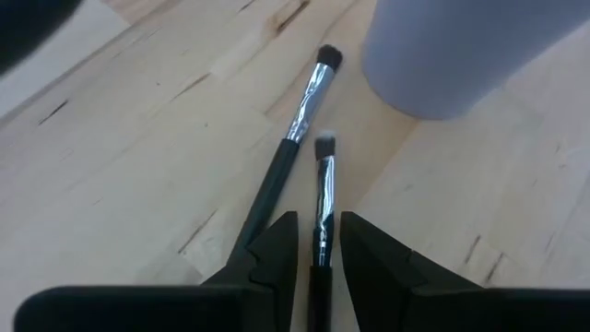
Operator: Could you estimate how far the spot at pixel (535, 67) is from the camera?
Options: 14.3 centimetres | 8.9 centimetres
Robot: 14.3 centimetres
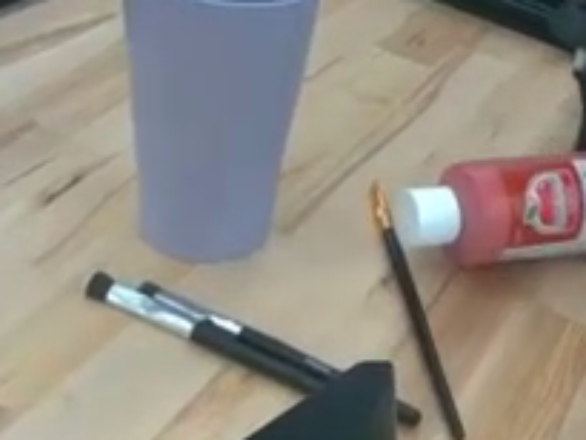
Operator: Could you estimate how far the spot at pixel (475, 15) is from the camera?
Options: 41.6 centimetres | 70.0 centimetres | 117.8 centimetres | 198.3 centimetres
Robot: 70.0 centimetres
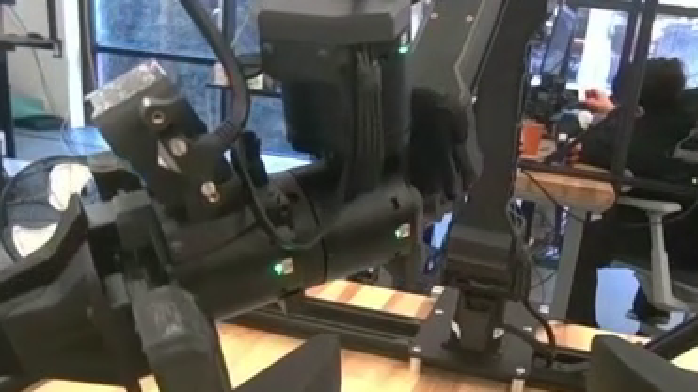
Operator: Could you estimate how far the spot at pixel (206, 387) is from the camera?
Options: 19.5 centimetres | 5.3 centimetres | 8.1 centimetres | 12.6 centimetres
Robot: 19.5 centimetres
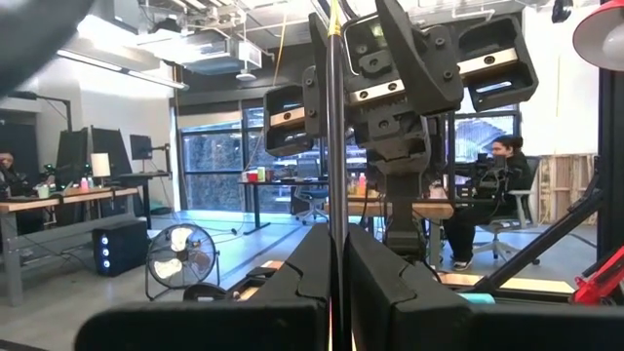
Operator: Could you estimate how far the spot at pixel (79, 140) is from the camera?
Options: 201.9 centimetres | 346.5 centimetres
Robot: 346.5 centimetres
